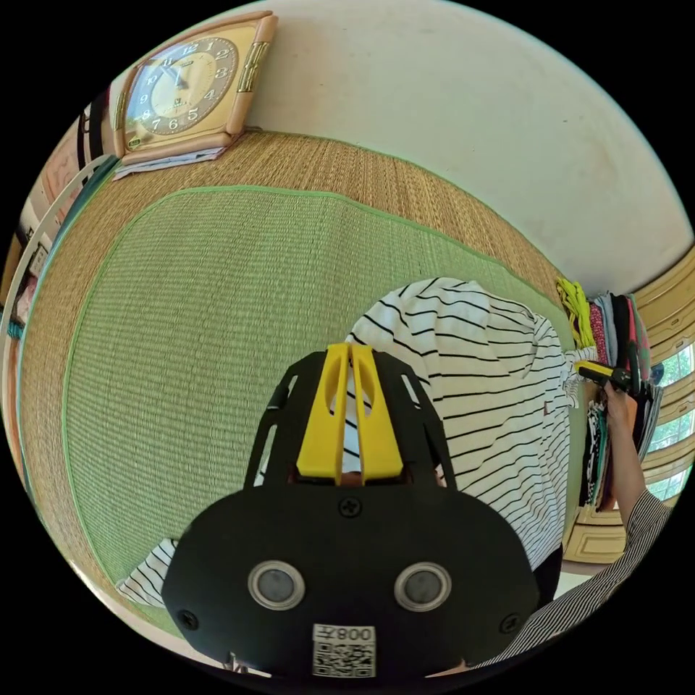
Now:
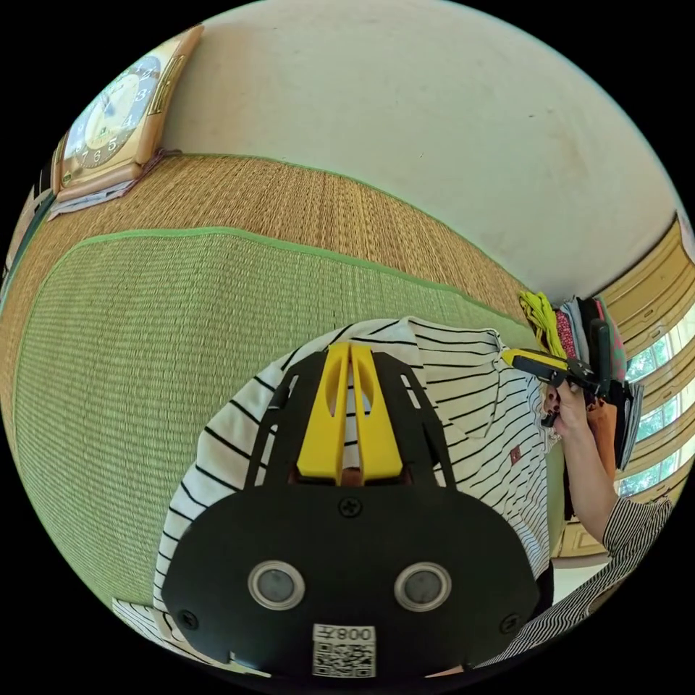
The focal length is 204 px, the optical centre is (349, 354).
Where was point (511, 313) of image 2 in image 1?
[547, 293]
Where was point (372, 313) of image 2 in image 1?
[444, 269]
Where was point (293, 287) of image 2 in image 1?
[390, 243]
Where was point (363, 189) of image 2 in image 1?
[426, 174]
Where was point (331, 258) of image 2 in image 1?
[412, 225]
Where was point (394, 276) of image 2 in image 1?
[456, 245]
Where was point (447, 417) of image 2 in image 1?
[495, 352]
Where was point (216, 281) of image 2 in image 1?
[336, 230]
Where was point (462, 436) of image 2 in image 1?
[506, 371]
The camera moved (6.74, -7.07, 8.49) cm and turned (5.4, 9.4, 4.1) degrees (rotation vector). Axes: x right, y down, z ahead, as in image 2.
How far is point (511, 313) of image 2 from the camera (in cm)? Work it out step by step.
Same point in image 1: (547, 293)
Lens distortion: too large to triangulate
Depth by eye ~ 50.7 cm
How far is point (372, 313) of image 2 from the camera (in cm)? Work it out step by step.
Same point in image 1: (444, 269)
Lens distortion: too large to triangulate
Depth by eye ~ 25.4 cm
